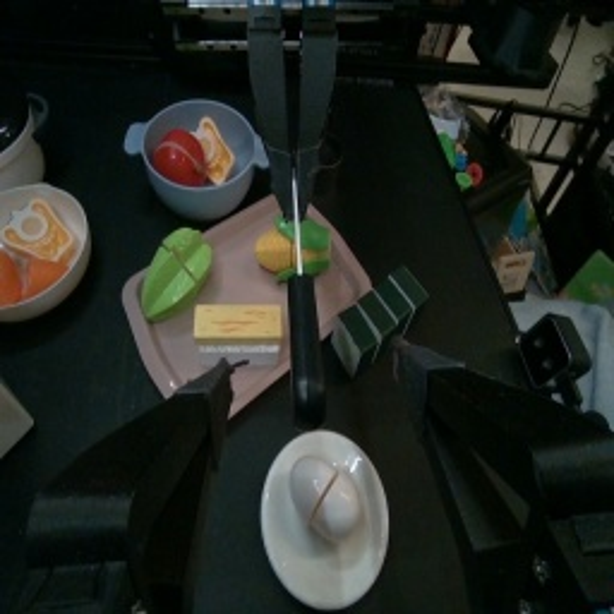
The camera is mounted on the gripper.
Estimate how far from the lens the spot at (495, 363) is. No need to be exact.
45 cm

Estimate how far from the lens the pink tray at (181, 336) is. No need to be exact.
41 cm

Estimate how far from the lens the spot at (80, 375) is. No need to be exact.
38 cm

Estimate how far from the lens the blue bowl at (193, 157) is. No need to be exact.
47 cm

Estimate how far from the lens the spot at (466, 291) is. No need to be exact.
49 cm

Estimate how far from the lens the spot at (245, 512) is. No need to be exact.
34 cm

